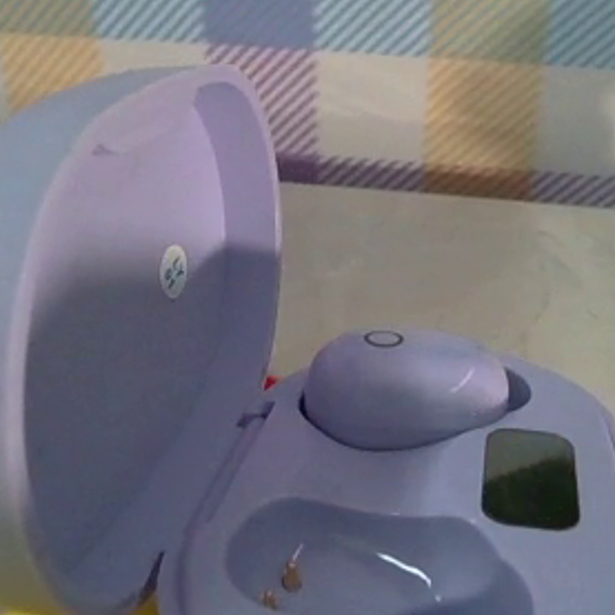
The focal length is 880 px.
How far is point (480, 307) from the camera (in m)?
0.52
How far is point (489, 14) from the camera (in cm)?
64.7
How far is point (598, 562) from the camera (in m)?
0.07
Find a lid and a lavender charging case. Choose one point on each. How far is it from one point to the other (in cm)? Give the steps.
Lid: at (85, 338), depth ≈ 7.1 cm
Lavender charging case: at (418, 602), depth ≈ 6.9 cm
Difference in the image plane ≈ 3.4 cm
Depth difference = 7.1 − 6.9 = 0.2 cm
Distance = √(difference in the image plane² + depth difference²) = √(3.4² + 0.2²) = 3.4 cm
